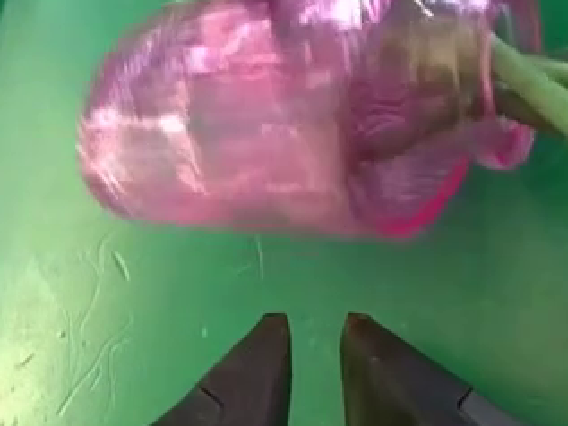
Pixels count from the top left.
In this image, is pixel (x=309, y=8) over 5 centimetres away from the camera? Yes
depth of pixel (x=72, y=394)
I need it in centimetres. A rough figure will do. 17 centimetres
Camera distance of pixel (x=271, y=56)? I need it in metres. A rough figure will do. 0.09 metres
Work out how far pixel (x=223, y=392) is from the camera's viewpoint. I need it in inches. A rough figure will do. 3 inches
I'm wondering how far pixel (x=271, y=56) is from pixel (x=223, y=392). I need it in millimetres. 48 millimetres
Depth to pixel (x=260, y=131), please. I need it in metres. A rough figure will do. 0.09 metres
